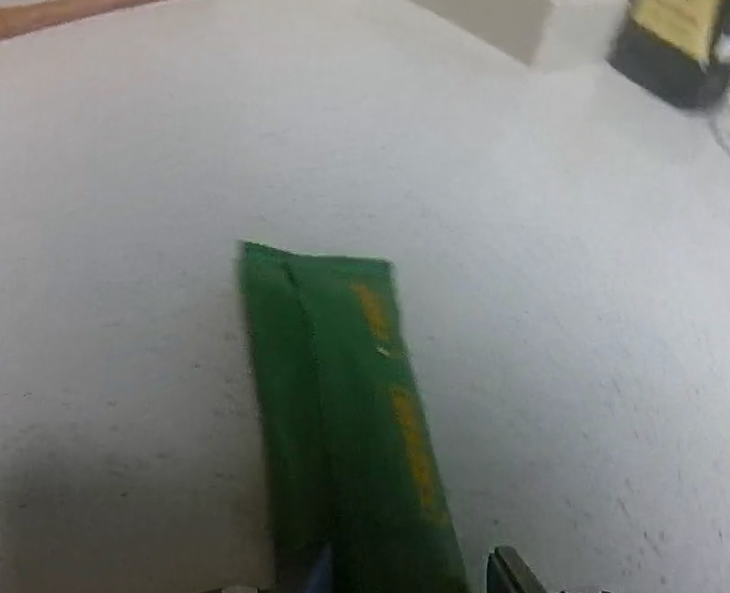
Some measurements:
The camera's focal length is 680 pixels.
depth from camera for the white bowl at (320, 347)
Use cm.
This image doesn't seem to have a white bowl in it.
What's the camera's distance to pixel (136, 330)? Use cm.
Around 22 centimeters.
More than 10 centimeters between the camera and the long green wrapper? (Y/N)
Y
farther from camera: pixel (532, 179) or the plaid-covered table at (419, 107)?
I'd need a view that shows the plaid-covered table, and this one doesn't.
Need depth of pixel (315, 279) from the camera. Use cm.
Close to 24 centimeters.
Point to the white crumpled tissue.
No white crumpled tissue in view, so I can't say.
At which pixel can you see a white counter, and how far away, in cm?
(42, 299), 23 centimeters
